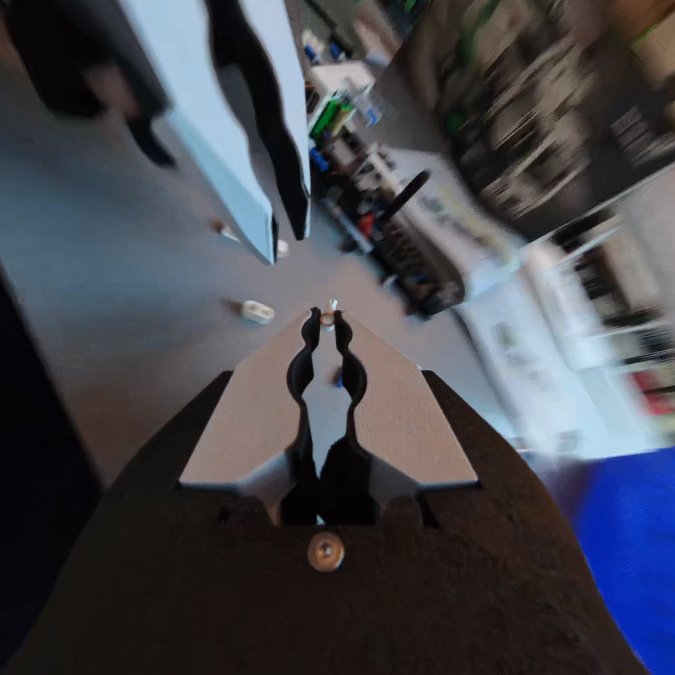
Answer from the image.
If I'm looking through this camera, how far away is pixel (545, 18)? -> 0.348 metres
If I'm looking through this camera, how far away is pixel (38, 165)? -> 0.136 metres
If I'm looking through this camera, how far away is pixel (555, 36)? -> 0.346 metres
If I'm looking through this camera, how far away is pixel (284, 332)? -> 0.115 metres
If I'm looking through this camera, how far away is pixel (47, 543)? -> 0.093 metres
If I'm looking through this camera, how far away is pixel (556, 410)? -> 0.361 metres
